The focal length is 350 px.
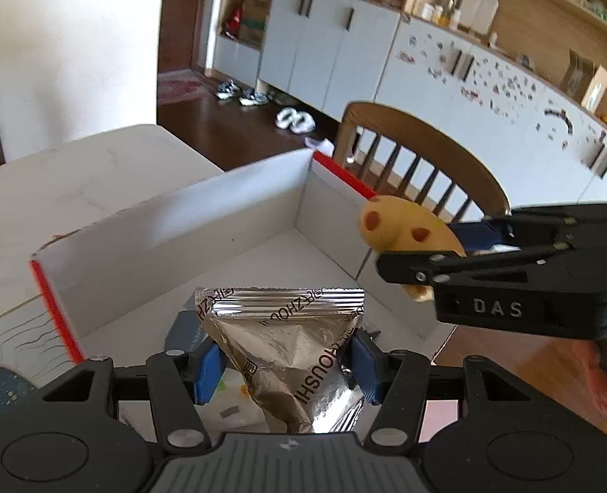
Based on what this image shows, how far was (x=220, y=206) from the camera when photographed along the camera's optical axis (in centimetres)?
29.9

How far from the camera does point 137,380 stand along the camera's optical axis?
0.088 m

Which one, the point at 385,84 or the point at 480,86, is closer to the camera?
the point at 480,86

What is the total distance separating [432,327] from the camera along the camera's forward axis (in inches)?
12.59

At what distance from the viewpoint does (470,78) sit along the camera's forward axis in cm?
140.2

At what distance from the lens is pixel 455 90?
4.877 ft

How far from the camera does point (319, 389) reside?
121 mm

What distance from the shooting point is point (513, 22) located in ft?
4.310

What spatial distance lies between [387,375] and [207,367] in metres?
0.058

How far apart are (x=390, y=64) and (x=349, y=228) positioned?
1.692 meters

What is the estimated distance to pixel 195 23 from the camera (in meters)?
2.457

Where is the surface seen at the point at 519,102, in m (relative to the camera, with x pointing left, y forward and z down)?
(-1.005, 1.279, -0.669)

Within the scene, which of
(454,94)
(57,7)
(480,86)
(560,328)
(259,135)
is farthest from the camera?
(259,135)

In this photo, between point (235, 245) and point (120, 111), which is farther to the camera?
point (120, 111)

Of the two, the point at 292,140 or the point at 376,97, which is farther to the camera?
the point at 292,140

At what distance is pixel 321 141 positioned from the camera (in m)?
2.121

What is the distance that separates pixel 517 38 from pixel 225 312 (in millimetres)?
2041

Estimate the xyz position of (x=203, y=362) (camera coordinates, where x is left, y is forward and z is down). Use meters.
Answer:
(0.032, 0.106, 0.038)

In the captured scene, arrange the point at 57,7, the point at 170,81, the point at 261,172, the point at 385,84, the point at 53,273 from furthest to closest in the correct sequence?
the point at 170,81 > the point at 385,84 > the point at 57,7 > the point at 261,172 > the point at 53,273

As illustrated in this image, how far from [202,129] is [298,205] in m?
1.909

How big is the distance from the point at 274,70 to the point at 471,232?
2.426 m

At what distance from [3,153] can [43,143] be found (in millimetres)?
175

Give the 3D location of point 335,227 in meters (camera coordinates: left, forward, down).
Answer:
(-0.033, 0.363, -0.020)
